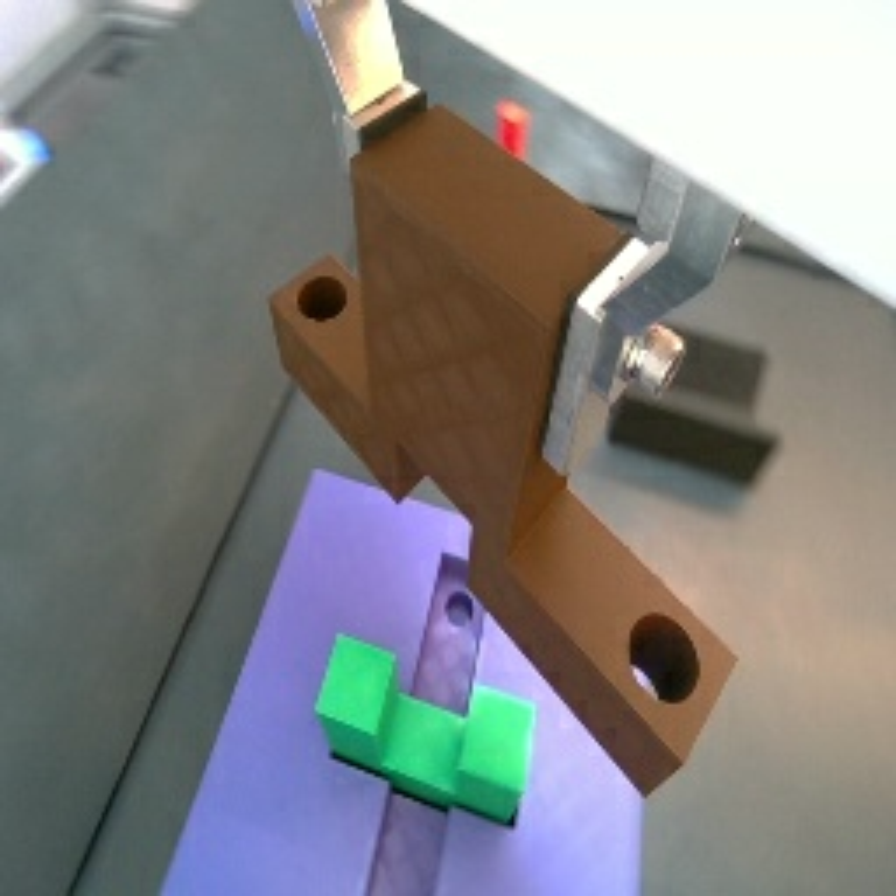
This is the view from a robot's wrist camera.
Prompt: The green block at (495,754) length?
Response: 5.5 cm

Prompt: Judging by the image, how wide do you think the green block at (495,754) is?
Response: 3.0 cm

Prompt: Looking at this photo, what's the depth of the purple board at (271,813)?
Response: 28.6 cm

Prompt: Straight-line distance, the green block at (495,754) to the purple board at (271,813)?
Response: 12.6 cm

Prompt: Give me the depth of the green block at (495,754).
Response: 24.9 cm

